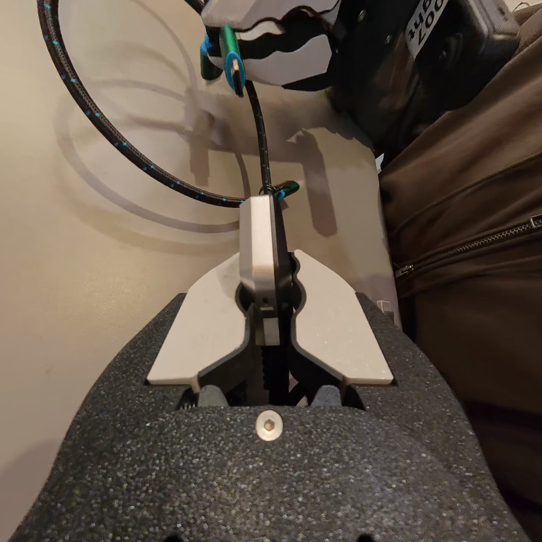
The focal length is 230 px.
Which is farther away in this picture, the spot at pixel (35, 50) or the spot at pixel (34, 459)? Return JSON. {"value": "spot at pixel (35, 50)"}
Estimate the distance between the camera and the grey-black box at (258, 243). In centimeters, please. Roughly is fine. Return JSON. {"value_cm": 8}
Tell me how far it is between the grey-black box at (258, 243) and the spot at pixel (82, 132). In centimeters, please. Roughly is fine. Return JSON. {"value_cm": 14}
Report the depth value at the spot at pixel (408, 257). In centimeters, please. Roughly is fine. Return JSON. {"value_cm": 30}
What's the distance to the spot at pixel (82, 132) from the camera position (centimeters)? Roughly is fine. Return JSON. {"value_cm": 14}
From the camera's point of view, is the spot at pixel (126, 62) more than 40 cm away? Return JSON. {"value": false}
